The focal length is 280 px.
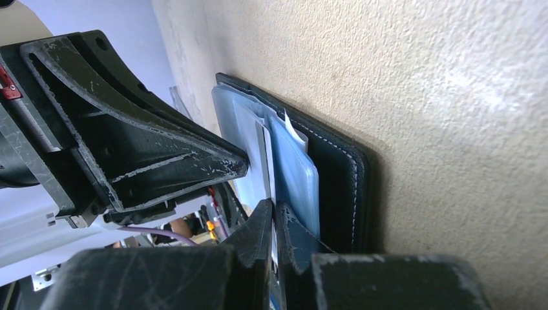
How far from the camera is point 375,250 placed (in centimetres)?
9.9

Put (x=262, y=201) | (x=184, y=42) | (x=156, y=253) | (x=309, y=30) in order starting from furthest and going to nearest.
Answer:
(x=184, y=42), (x=262, y=201), (x=309, y=30), (x=156, y=253)

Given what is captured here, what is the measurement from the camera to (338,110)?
92mm

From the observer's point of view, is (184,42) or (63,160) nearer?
(63,160)

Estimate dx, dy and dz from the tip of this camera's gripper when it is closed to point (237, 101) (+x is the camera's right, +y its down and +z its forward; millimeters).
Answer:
(-23, -60, 20)

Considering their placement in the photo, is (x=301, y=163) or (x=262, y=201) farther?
(x=262, y=201)

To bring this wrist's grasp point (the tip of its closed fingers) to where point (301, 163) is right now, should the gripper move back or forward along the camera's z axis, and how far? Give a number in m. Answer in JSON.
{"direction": "back", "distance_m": 0.043}

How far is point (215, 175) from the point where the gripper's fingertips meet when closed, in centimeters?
5.3

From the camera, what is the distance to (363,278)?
0.102ft

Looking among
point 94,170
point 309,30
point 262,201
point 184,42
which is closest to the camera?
point 309,30

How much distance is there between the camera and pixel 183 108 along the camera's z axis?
57.1cm

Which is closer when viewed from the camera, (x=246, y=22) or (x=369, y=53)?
(x=369, y=53)

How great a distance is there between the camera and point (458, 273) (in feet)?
0.103

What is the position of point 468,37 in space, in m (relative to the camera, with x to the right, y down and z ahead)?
(0.034, -0.022, 0.049)

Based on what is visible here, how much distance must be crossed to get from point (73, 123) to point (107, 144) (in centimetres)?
2.2

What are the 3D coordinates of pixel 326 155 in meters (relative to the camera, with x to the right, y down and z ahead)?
(0.017, -0.001, 0.098)

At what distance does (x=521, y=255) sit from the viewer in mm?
53

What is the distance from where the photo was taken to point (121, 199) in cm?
16.8

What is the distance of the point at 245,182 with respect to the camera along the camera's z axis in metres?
0.218

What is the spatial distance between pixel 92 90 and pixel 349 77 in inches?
5.06

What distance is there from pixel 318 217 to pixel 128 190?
12.3 cm

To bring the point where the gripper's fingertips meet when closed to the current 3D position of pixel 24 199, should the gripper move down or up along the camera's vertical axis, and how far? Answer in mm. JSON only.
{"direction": "down", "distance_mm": 27}

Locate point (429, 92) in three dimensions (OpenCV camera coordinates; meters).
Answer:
(0.032, -0.014, 0.060)

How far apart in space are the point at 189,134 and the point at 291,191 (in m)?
0.078

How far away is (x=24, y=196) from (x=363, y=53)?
0.459 metres

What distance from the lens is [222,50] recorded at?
0.192 meters

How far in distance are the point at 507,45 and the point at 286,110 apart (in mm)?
82
